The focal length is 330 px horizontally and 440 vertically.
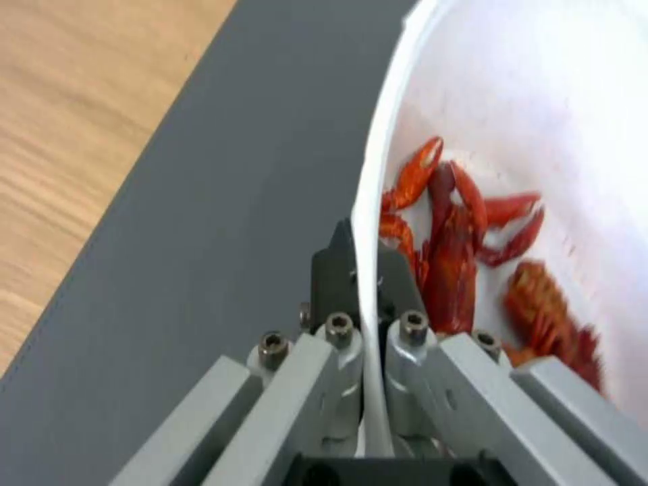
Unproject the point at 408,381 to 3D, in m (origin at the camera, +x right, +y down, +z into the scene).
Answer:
(0.025, 0.031, 0.099)

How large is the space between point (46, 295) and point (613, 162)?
0.335 m

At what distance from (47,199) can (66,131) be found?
1.51 inches

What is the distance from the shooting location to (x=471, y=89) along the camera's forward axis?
7.82 inches

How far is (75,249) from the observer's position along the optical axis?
7.59 inches

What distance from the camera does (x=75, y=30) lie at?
23.8 centimetres

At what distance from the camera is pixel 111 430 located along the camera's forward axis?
6.67 inches

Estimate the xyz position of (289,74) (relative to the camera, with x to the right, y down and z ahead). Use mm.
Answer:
(-27, -103, 263)

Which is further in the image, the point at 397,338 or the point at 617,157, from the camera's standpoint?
the point at 617,157

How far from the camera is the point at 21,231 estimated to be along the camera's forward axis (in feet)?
0.622

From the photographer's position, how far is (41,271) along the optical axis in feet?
0.608

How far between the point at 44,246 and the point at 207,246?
0.302ft

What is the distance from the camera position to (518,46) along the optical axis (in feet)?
0.620

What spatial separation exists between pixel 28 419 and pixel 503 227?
284 mm

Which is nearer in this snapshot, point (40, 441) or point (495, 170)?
point (40, 441)

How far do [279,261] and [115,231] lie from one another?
3.98 inches

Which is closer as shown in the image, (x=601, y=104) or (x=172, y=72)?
(x=601, y=104)

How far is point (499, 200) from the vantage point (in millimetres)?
215

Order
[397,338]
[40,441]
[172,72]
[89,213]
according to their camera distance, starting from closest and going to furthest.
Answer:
1. [397,338]
2. [40,441]
3. [89,213]
4. [172,72]

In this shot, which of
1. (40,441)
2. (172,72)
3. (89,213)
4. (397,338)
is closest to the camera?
(397,338)

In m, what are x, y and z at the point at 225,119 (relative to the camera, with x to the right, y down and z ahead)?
(-0.072, -0.069, 0.239)

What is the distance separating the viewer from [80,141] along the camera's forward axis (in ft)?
0.701

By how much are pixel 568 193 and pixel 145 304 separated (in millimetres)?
269
